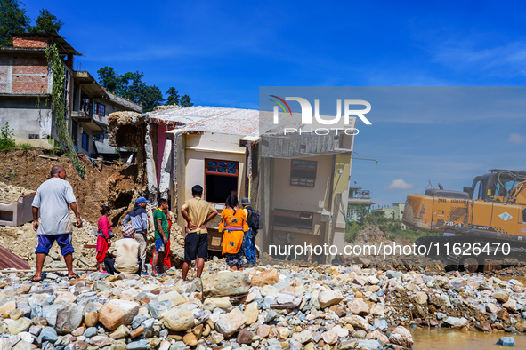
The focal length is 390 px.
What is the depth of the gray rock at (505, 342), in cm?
574.6
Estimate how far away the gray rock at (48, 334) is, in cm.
432.0
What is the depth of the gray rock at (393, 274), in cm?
761.3
